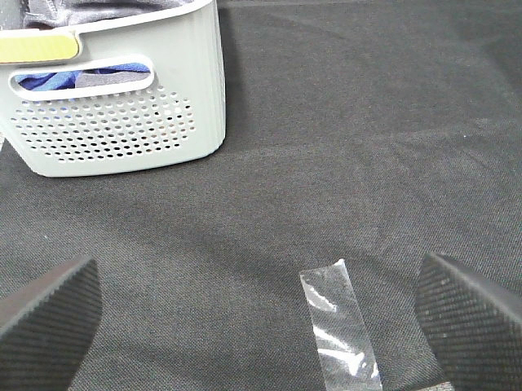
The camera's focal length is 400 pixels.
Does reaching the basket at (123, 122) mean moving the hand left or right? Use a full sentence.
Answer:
With the gripper as reference, the basket at (123, 122) sits to the left.
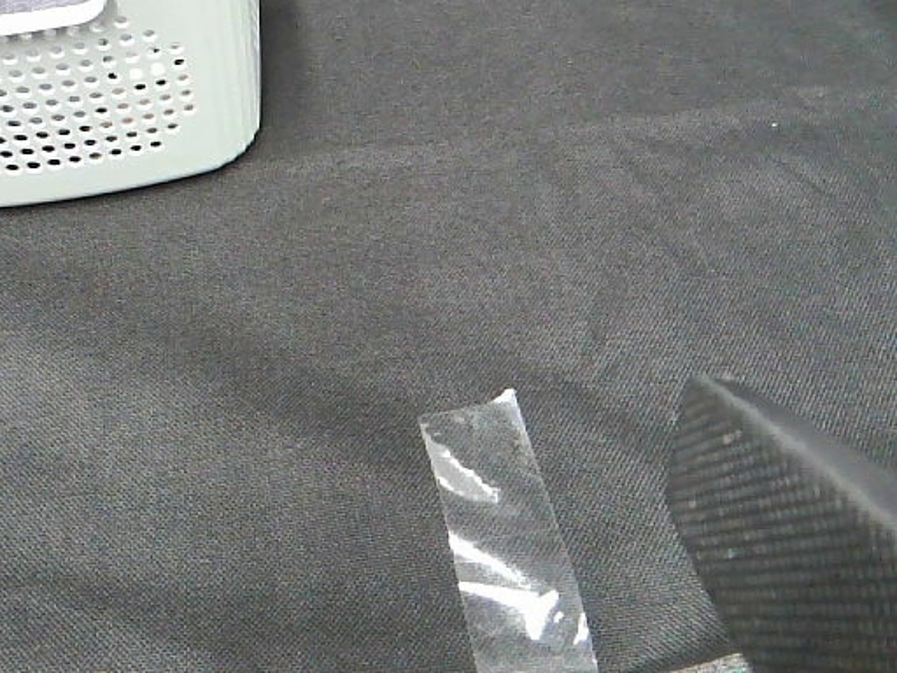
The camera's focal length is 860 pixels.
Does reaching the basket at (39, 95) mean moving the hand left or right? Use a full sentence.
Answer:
With the gripper as reference, the basket at (39, 95) sits to the left.
